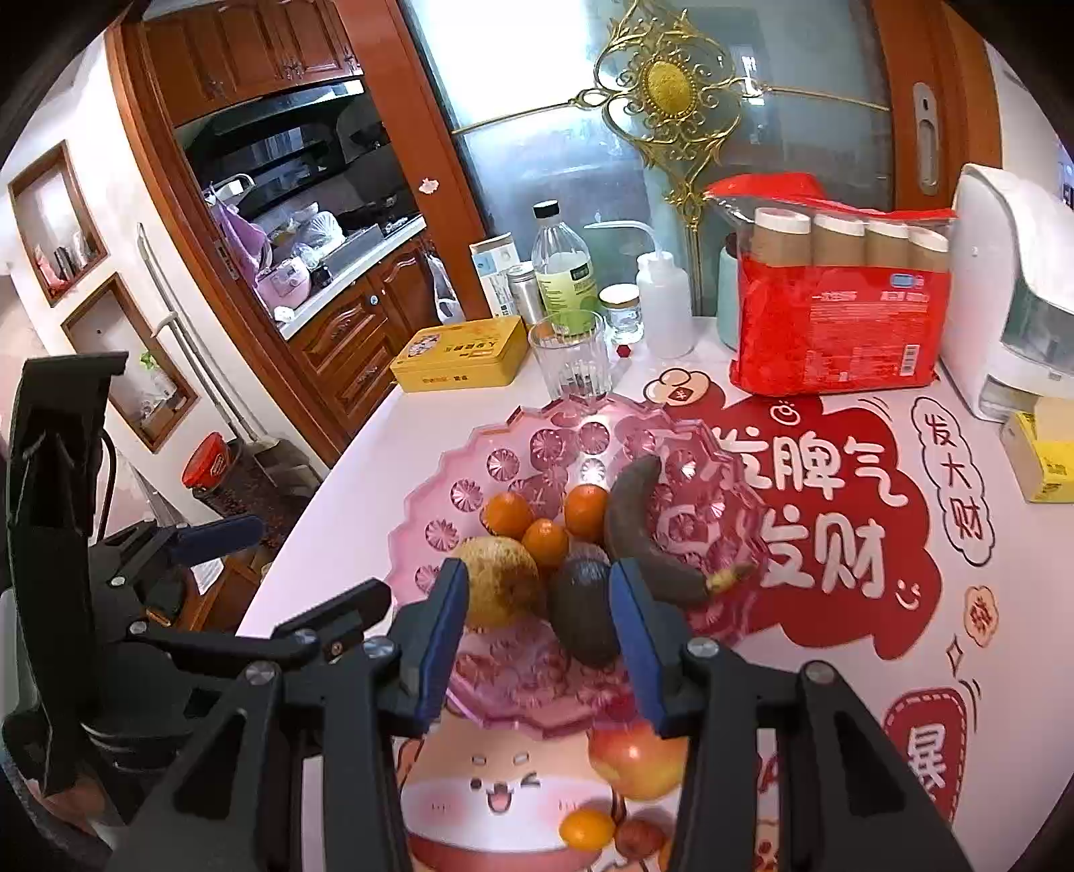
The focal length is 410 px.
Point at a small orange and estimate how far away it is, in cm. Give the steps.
Position in the image: (509, 516)
Opposite edges: (484, 509), (533, 520)
Size in pixels = sqrt((533 - 484)**2 + (520 - 509)**2) = 50 px
True size ~ 4.1 cm
Depth = focal length * true size / size in pixels = 410 * 4.1 / 50 = 33.6 cm
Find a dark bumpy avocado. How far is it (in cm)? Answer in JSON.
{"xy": [579, 613], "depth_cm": 25.0}
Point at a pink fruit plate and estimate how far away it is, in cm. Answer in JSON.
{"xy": [512, 676], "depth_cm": 24.5}
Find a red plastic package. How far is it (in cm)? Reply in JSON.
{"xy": [844, 292], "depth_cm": 28.4}
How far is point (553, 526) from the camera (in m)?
0.32
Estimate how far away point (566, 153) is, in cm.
44.4
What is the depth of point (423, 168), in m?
0.47
